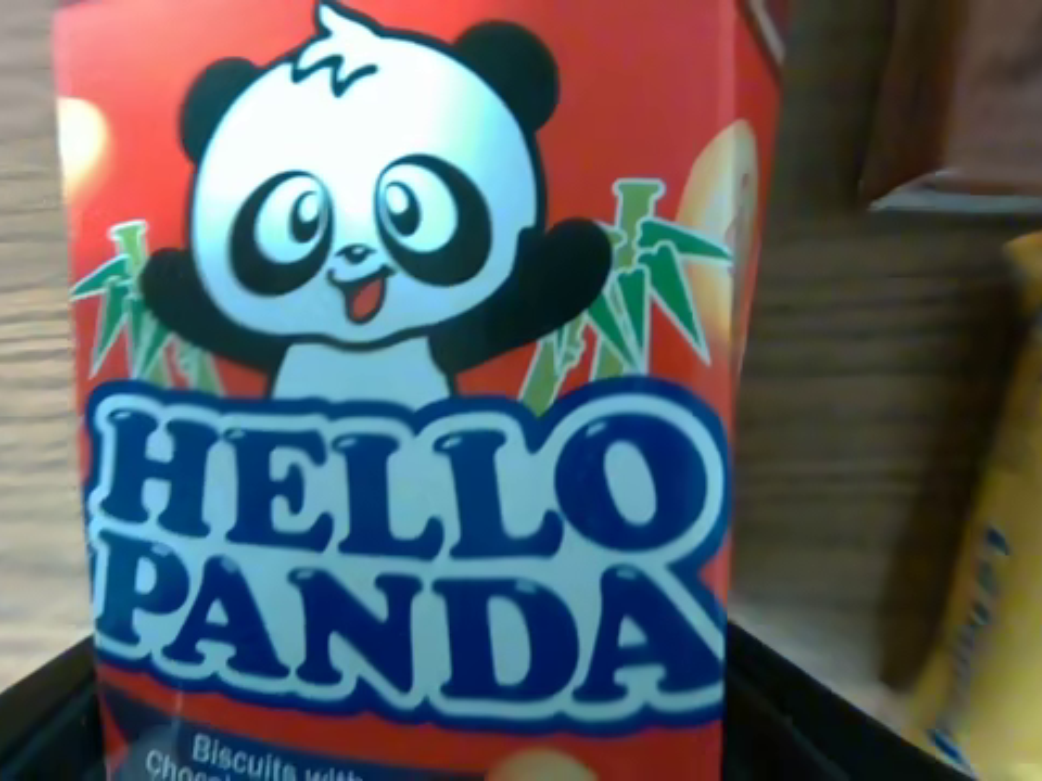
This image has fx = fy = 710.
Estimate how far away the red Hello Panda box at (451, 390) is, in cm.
6.7
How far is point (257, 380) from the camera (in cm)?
6.4
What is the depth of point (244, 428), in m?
0.064
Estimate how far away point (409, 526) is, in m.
0.063
